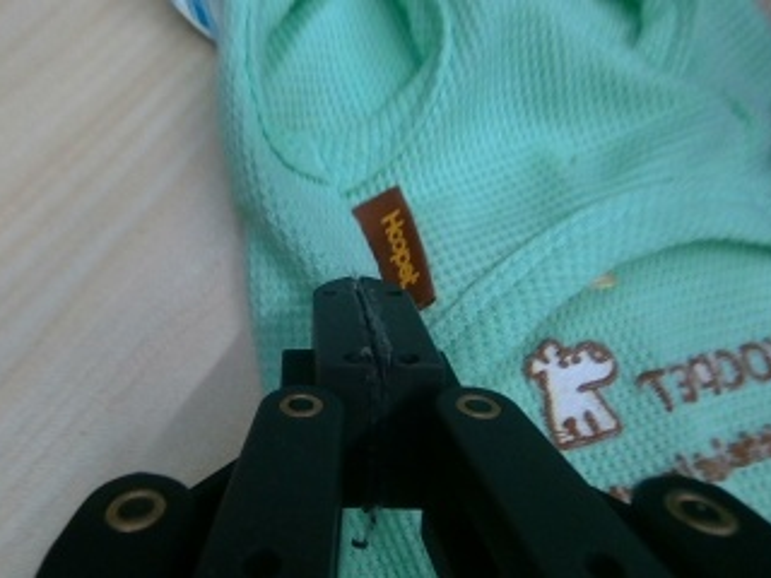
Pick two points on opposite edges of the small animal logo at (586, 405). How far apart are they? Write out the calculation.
True size ≈ 2.0 cm
Opposite edges: (560, 342), (601, 440)
Size in the image = √((601 − 560)² + (440 − 342)²) = 106 px
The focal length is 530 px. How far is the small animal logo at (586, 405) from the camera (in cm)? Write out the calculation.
Distance from the camera = focal length × true size / size in the image = 530 × 2.0 / 106 = 10.0 cm
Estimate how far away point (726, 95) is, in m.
0.141
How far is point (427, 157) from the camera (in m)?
0.124
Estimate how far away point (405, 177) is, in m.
0.122
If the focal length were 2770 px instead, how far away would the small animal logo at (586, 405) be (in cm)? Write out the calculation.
Distance from the camera = focal length × true size / size in the image = 2770 × 2.0 / 106 = 52.3 cm
